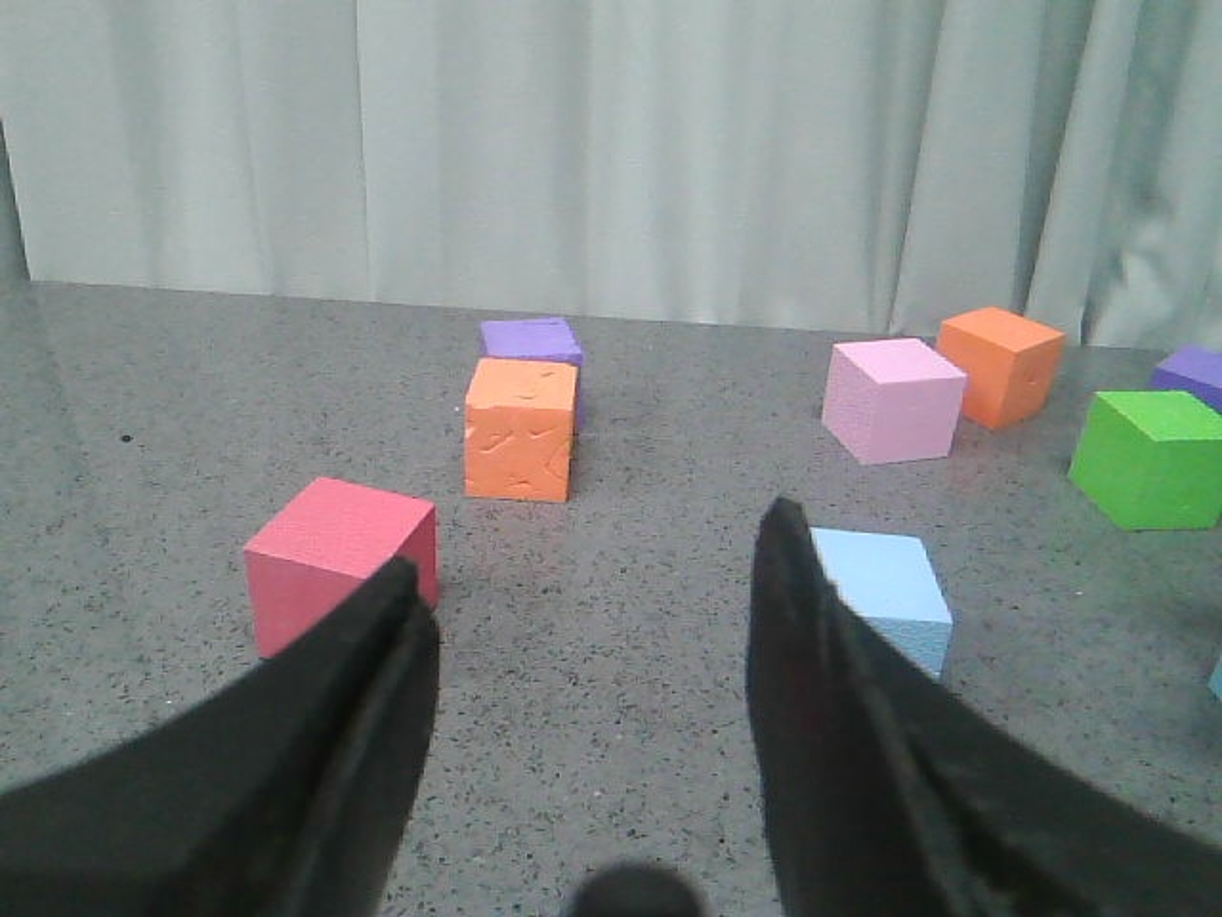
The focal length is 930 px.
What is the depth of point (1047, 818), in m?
0.068
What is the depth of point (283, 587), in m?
0.398
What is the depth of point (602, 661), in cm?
43.3
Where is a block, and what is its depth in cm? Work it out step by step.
Pixel: (337, 530)
Edges: (248, 581), (436, 522)
Size in the image = √((436 - 248)² + (581 - 522)²) = 197 px
Real size ≈ 8.2 cm
Distance from the camera = focal length · real size / size in the image = 930 · 8.2 / 197 = 38.7 cm
